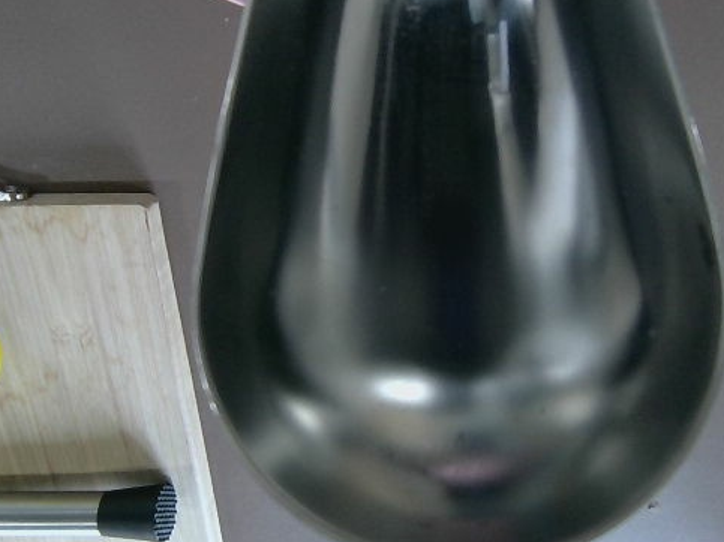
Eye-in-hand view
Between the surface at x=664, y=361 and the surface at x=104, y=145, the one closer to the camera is the surface at x=664, y=361.
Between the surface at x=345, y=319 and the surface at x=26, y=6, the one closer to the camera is the surface at x=345, y=319.
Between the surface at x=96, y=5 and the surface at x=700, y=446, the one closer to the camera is the surface at x=96, y=5.
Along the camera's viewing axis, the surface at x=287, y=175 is 13.6 centimeters out.
